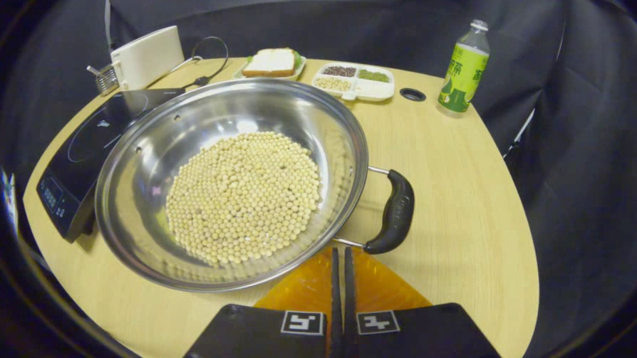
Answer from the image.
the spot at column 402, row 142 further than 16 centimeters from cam Yes
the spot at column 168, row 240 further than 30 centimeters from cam No
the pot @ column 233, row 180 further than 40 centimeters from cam No
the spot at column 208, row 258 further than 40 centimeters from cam No
